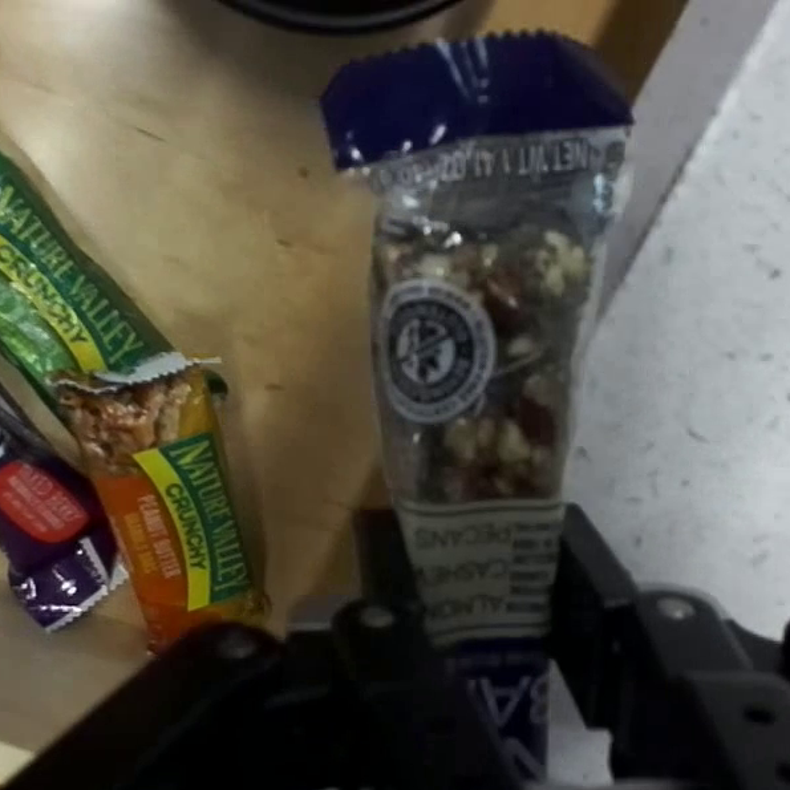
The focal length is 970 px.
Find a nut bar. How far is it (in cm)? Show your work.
Position in the image: (141, 413)
Opposite edges: (109, 513), (228, 483)
Size in pixels = sqrt((228 - 109)**2 + (513 - 483)**2) = 123 px
Physical size ~ 3.7 cm
Depth = focal length * physical size / size in pixels = 970 * 3.7 / 123 = 29.2 cm
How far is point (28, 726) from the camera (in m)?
0.277
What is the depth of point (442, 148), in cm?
12.8
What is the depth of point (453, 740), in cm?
9.4
